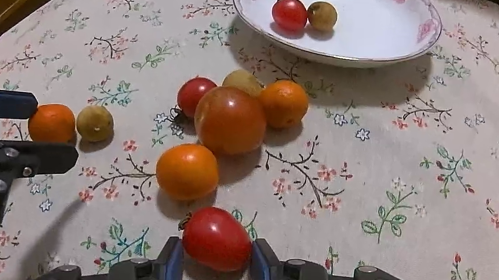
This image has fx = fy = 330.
Hey, which is nearer the camera, the large orange-red tomato at pixel (230, 120) or the small red tomato at pixel (288, 15)?
Options: the large orange-red tomato | the small red tomato

the large orange-red tomato

what is distance of the tan fruit at pixel (321, 15) to the camera
Options: 77 millimetres | 157 millimetres | 110 millimetres | 226 millimetres

226 millimetres

What's the large orange-red tomato at pixel (230, 120)'s width?
Options: 26 millimetres | 17 millimetres | 40 millimetres

40 millimetres

Ignore everything else; how wide is the orange at pixel (187, 171)?
Options: 72 millimetres | 34 millimetres | 153 millimetres | 16 millimetres

34 millimetres

Determine the distance from the counter at pixel (432, 173) to the tan fruit at pixel (321, 15).
Options: 649 millimetres | 306 millimetres | 144 millimetres

144 millimetres

